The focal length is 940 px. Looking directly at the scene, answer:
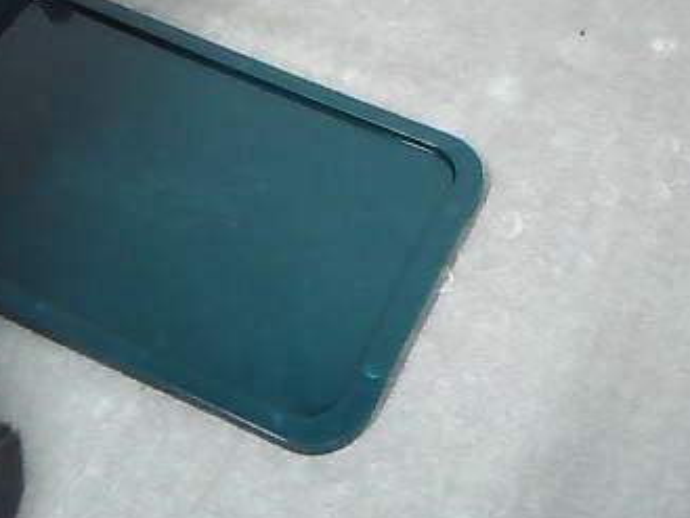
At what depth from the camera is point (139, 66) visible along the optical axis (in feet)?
1.500

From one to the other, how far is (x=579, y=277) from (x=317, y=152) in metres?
0.130

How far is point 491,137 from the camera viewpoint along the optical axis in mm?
444

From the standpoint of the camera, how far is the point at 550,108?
454 millimetres

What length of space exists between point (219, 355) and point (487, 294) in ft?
0.378

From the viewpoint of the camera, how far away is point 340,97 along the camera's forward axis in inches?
17.48

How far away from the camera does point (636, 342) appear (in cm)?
39.2

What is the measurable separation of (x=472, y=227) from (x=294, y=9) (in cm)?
15.5

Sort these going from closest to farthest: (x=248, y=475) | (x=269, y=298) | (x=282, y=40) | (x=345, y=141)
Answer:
(x=248, y=475), (x=269, y=298), (x=345, y=141), (x=282, y=40)

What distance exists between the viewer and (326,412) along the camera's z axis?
367mm

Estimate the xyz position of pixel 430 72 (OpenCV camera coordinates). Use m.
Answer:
(0.043, -0.092, 0.463)

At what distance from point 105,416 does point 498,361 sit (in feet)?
0.514

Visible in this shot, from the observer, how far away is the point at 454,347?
0.389 m

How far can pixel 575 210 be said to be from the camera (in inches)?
16.70

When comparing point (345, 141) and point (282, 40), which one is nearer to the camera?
point (345, 141)

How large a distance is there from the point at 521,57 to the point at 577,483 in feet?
0.708

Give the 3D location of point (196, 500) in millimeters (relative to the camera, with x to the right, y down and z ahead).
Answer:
(-55, 89, 356)

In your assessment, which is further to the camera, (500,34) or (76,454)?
(500,34)

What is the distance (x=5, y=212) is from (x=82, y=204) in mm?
33

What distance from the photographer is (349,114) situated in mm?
440

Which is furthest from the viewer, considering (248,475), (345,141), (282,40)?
(282,40)

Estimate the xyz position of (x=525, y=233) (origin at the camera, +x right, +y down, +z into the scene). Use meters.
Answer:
(0.080, -0.011, 0.417)
